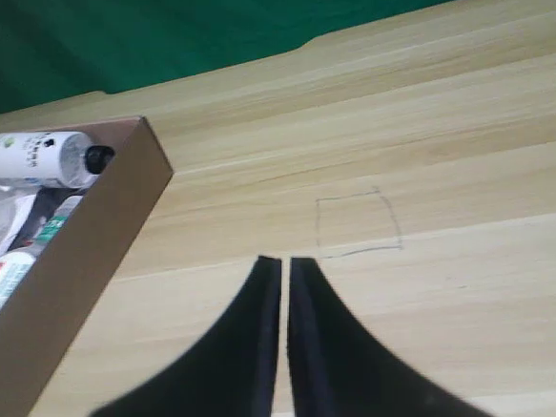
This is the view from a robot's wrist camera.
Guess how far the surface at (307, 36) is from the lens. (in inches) Approximately 27.2 inches.
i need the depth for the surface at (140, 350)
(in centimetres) Around 37.8 centimetres.
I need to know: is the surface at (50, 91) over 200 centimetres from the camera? No.
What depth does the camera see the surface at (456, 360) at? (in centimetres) I'd say 30.2 centimetres.
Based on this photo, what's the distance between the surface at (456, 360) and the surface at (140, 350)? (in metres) Somewhere around 0.234 metres.
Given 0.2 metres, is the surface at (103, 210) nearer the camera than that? No.
